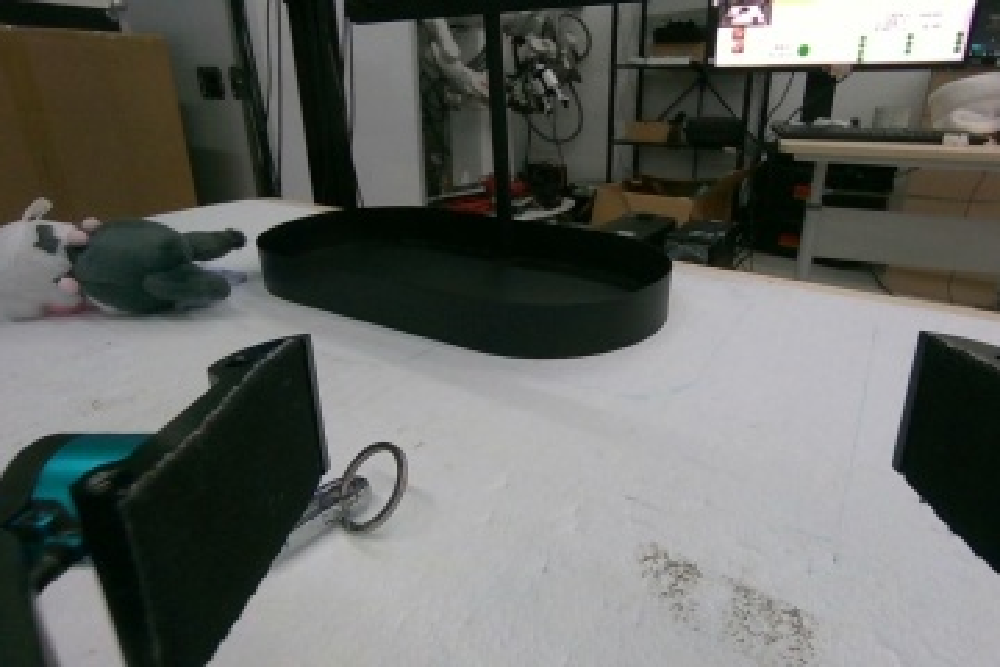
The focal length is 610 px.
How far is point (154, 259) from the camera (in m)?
0.346
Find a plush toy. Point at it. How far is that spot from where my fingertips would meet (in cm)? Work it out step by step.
Where the fingertips would meet: at (592, 367), depth ~ 11.2 cm
Plush toy: at (59, 268), depth ~ 34.0 cm
Forward = object depth - fingertip depth = 34.0 - 11.2 = 22.8 cm
Right of the fingertips ~ -28.4 cm
Down from the fingertips ~ -4.3 cm
Total distance = sqrt(forward**2 + right**2 + down**2) = sqrt(22.8**2 + (-28.4)**2 + (-4.3)**2) = 36.7 cm
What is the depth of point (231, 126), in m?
2.132
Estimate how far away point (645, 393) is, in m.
0.277
